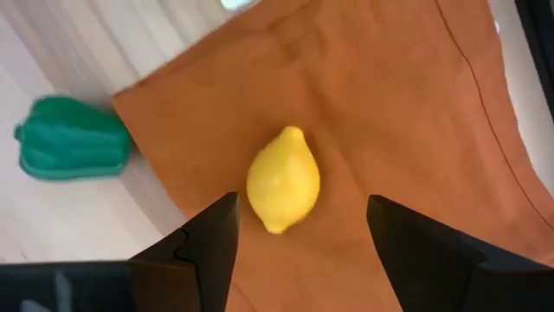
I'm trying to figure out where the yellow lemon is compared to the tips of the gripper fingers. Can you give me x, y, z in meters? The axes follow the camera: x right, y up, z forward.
(-0.006, 0.000, 0.052)
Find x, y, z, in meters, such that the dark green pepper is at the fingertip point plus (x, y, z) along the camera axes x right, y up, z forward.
(-0.121, 0.024, 0.044)
